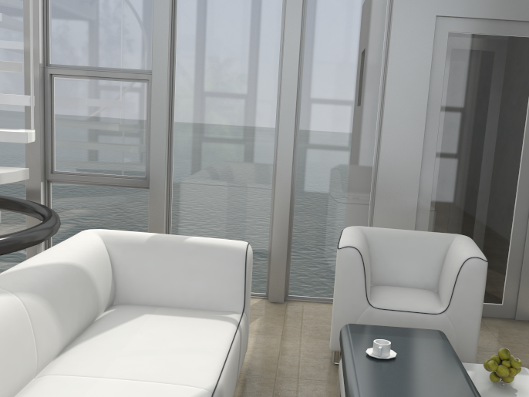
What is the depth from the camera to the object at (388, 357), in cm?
298.3
